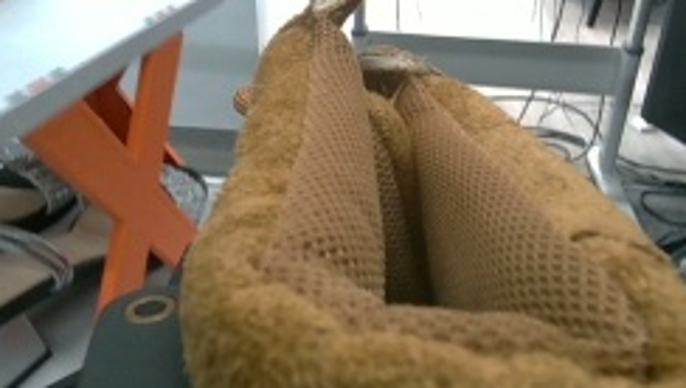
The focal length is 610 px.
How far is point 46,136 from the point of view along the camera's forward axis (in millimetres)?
242

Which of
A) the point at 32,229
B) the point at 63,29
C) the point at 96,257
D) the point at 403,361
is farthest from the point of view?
the point at 32,229

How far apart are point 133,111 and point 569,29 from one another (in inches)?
68.51

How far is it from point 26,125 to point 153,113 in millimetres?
103

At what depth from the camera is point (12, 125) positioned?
21.9 cm

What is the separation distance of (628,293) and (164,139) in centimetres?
30.8

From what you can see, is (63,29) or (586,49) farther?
(586,49)

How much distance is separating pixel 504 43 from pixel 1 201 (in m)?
1.49

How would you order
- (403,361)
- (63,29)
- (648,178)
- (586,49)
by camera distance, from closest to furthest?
1. (403,361)
2. (63,29)
3. (586,49)
4. (648,178)

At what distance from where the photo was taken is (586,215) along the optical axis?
0.07 m

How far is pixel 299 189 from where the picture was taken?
7.1 centimetres

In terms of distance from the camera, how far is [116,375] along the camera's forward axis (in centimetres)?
6.9

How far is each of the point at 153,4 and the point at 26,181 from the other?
8.30 inches

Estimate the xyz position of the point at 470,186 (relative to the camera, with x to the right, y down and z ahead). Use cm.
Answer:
(1.7, -0.1, 8.2)

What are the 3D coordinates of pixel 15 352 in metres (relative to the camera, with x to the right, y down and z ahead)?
(-0.165, 0.080, 0.311)

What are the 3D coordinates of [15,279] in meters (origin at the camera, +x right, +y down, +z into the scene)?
(-0.168, 0.044, 0.316)

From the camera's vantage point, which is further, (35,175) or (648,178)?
(648,178)

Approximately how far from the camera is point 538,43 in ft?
5.48

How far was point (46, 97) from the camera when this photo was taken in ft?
0.77

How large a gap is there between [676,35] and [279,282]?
1.95 m

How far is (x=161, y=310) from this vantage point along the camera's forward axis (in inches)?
3.21

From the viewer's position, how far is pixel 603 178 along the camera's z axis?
67.28 inches

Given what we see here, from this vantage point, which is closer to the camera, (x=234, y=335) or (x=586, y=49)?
(x=234, y=335)
